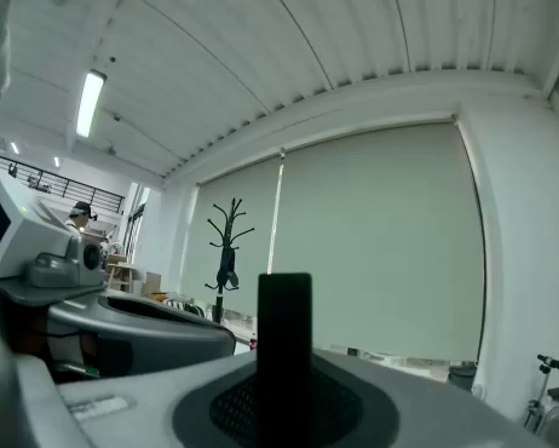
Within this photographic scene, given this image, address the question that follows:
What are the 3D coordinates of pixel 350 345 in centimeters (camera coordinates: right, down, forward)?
(54.6, 93.4, 115.7)

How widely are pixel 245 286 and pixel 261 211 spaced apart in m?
0.87

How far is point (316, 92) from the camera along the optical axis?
179.6 centimetres

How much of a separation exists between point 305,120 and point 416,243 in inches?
65.78

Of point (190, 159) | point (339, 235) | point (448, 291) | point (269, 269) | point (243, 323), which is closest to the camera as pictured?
point (448, 291)

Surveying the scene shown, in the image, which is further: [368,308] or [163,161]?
[163,161]

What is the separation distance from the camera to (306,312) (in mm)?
80

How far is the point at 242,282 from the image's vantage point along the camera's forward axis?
1961 mm

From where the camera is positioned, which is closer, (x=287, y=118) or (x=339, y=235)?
(x=339, y=235)

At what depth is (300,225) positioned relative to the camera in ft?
5.81

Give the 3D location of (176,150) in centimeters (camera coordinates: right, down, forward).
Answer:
(-172.5, -126.1, 286.0)

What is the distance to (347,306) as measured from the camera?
1278mm

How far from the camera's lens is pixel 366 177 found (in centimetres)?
155.1

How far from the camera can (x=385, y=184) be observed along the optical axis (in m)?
1.43

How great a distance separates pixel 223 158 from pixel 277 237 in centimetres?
157.9

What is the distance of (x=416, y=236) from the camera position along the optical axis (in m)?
1.17

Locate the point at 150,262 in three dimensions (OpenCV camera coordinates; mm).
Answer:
(-2597, 678, 3243)

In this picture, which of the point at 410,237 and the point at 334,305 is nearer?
the point at 410,237

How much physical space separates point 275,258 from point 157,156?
288.5cm

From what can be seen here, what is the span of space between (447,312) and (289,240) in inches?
57.63

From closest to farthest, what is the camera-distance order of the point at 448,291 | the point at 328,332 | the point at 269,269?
the point at 448,291 → the point at 328,332 → the point at 269,269

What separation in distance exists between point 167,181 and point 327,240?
3.48 m

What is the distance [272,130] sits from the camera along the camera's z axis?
2.12 metres
